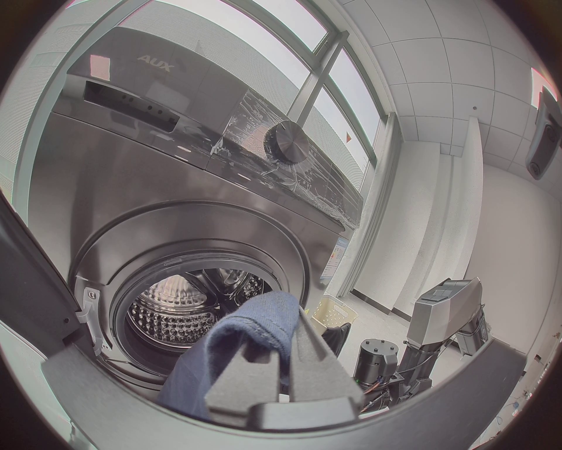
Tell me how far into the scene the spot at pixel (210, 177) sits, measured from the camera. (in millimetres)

151mm

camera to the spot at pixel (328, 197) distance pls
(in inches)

10.4in

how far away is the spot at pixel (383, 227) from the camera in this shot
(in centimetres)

209.6cm

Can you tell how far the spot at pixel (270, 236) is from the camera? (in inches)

9.1in

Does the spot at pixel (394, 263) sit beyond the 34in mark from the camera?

yes

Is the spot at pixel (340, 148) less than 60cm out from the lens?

no

